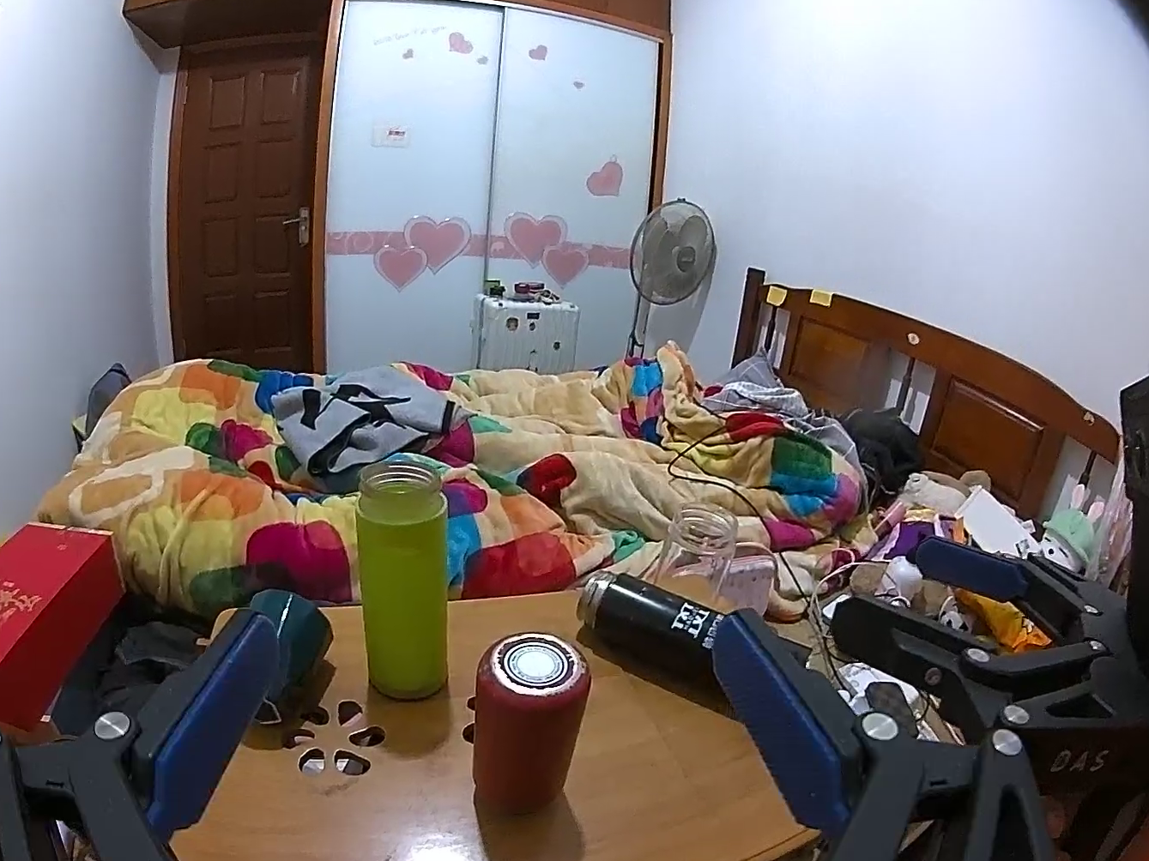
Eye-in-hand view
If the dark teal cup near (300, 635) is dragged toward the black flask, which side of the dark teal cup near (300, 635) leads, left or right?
Right
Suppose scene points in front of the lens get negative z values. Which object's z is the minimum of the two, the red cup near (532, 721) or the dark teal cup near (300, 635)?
The dark teal cup
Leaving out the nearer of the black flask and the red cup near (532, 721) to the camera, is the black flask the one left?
Yes
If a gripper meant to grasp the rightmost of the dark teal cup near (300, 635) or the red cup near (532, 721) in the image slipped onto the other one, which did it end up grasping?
The dark teal cup
